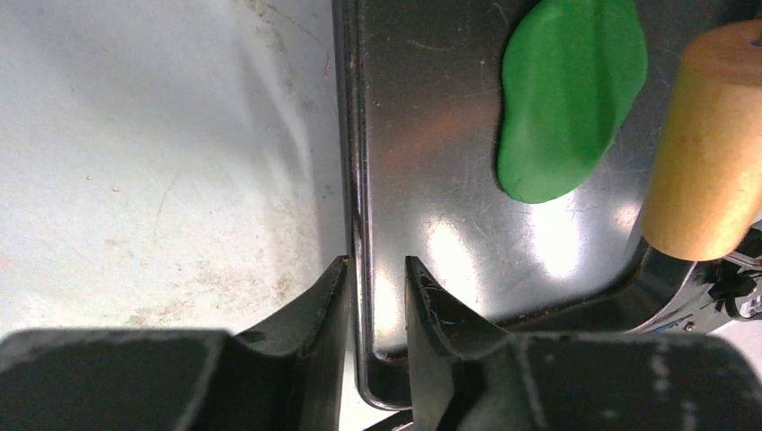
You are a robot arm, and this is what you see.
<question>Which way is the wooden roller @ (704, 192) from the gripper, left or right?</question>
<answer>Right, judging by the image.</answer>
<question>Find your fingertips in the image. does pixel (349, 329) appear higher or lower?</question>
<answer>In the image, pixel (349, 329) appears lower than the fingertips.</answer>
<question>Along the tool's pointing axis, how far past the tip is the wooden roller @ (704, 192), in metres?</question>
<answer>Approximately 0.019 m.</answer>
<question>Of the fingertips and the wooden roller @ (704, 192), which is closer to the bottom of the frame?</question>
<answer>The fingertips are closer to the bottom edge than the wooden roller @ (704, 192).</answer>
